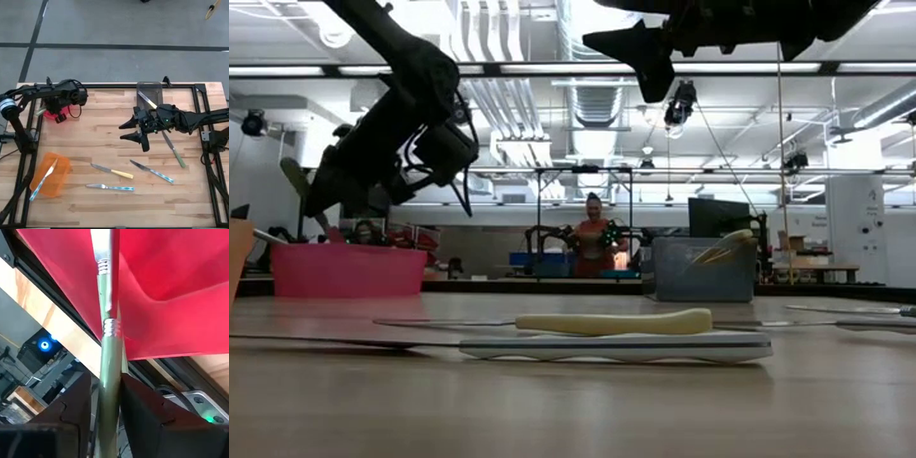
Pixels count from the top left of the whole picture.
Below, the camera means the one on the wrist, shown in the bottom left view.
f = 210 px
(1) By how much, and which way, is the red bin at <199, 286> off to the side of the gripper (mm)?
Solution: 76 mm to the right
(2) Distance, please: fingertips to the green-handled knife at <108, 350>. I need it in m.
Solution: 0.024 m
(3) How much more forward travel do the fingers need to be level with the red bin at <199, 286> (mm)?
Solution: 67 mm
